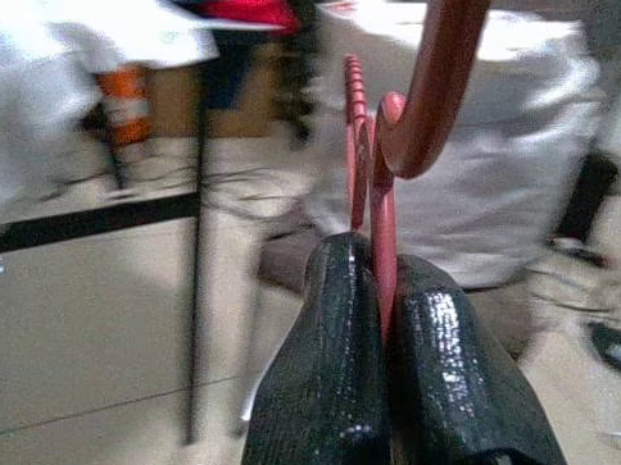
please estimate depth for the spot at <484, 223>
Report lengths in cm.
69.4 cm.

distance camera the point seen at <499, 135>
Report lengths in cm.
63.3 cm.

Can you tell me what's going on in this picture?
Black gripper fingers hold a reddish-pink hooked object, with a blurry, cluttered room with a pale tiled floor and a big whitish bag-like item behind it.

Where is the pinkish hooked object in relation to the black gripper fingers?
Held between them

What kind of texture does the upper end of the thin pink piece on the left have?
Ridged, with rings along it

